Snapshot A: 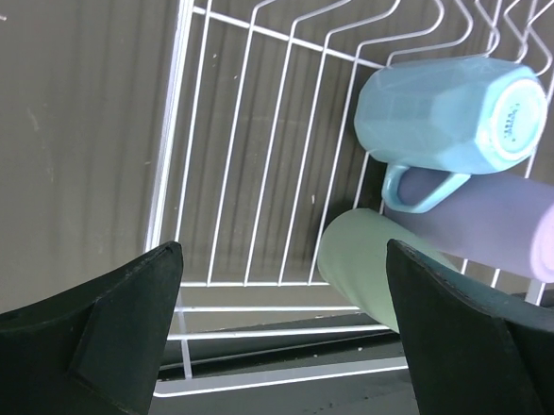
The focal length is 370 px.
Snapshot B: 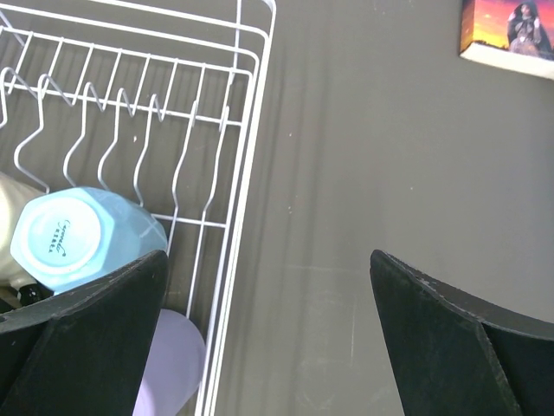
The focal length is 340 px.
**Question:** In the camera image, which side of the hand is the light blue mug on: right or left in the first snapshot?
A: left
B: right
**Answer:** B

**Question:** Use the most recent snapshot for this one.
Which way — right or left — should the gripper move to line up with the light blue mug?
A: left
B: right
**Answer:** A

